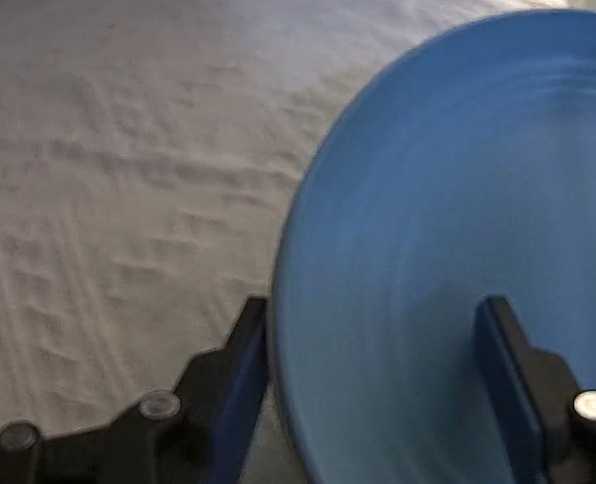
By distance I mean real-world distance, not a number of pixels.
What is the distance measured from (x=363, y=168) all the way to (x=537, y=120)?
65 mm

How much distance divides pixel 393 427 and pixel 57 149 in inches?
7.13

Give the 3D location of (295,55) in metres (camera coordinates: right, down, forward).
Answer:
(-0.003, -0.098, 0.256)

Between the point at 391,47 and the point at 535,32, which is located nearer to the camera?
the point at 535,32

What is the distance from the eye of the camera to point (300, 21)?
274 mm

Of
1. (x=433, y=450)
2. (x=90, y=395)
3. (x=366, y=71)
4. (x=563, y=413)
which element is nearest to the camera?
(x=563, y=413)

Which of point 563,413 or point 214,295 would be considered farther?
point 214,295

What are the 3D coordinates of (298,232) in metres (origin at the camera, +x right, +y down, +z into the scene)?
(0.000, -0.002, 0.116)

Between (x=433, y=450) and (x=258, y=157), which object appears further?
(x=258, y=157)

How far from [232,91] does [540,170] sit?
15.2cm

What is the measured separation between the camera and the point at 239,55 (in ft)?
0.824

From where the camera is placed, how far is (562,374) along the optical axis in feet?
0.278

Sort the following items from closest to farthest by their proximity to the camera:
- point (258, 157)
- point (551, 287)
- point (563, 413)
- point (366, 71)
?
point (563, 413) < point (551, 287) < point (258, 157) < point (366, 71)

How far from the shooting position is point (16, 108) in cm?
21.7

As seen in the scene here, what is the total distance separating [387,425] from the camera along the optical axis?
0.349 ft

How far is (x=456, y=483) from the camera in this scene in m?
0.101

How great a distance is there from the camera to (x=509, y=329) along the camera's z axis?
0.101 m

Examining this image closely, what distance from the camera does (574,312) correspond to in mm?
124

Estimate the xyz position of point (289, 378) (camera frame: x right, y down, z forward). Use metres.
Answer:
(-0.002, 0.028, 0.102)

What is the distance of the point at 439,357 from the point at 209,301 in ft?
0.284

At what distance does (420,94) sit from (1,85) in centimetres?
21.6

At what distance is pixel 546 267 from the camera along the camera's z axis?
130 millimetres

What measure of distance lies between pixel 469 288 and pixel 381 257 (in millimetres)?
26
